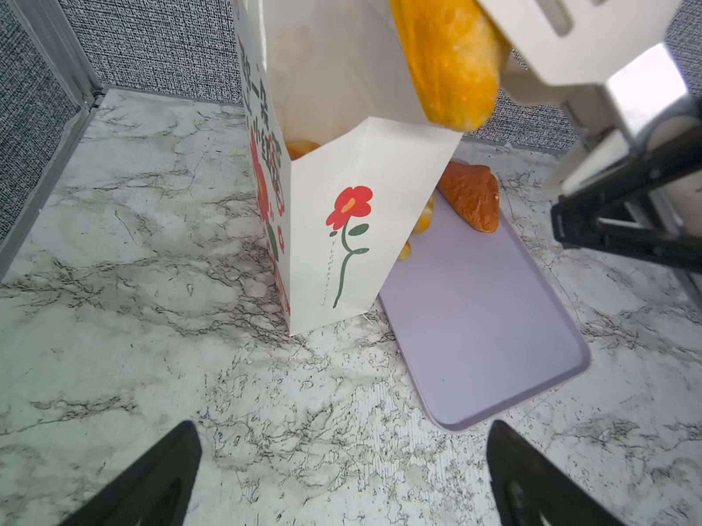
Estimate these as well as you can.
Operator: Give me the depth of the surface at (73, 277). Report lengths in cm.
Robot: 34.7 cm
Operator: Checking: how far is the surface at (628, 411) from my camera right now? Report lengths in cm.
Robot: 40.8 cm
Operator: How far apart are the surface at (135, 146) and the surface at (519, 165) in real space, point to point? Report lengths in cm.
Robot: 69.2 cm
